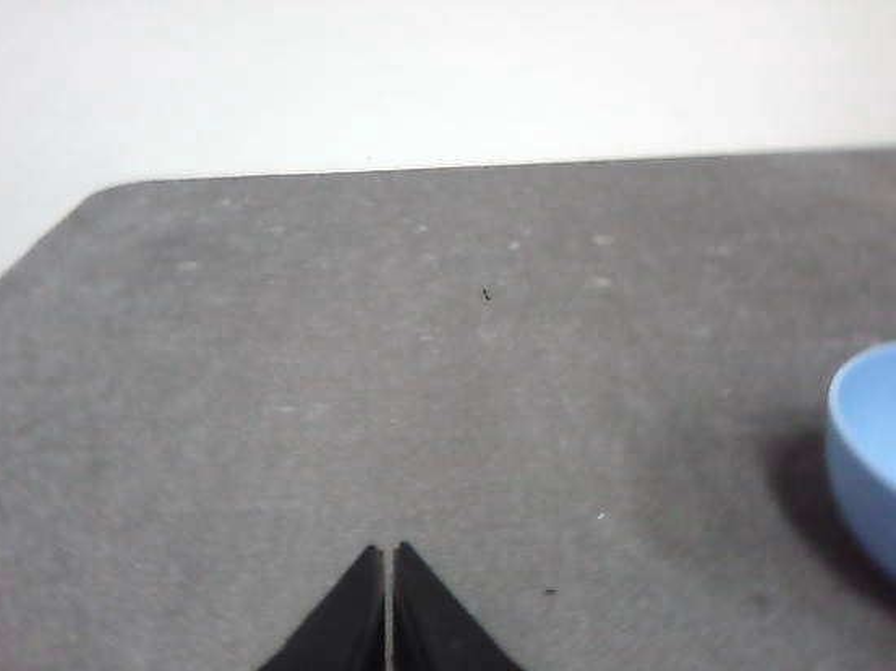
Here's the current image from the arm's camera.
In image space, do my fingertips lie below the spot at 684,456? Yes.
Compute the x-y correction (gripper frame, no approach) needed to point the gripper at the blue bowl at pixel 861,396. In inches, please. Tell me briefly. Move 7.0 inches right and 1.2 inches down.
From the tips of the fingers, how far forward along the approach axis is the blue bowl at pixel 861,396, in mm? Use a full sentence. The axial distance from the jaws to the blue bowl at pixel 861,396 is 159 millimeters.
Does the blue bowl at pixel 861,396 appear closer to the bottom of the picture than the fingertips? No.
